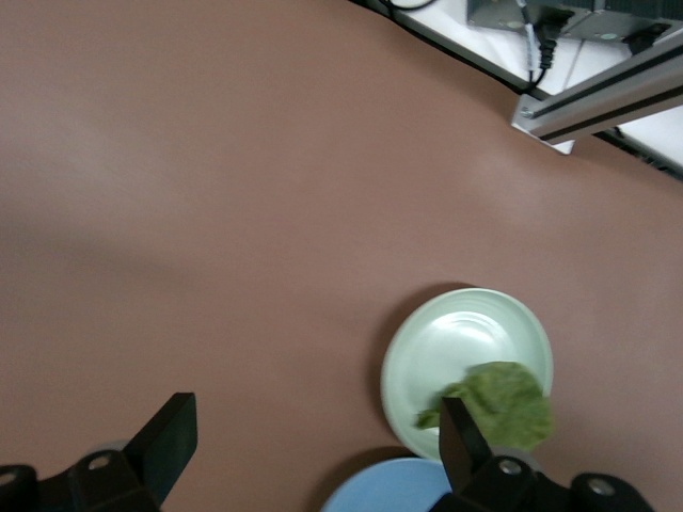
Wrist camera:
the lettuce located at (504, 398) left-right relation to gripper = right
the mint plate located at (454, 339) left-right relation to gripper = right
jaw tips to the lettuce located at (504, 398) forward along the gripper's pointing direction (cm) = 29.0
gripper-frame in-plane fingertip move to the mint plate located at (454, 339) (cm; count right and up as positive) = 13.2, -5.3
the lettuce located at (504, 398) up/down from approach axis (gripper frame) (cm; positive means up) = -11.9
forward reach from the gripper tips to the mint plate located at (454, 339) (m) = 0.296
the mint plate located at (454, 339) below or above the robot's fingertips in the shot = above
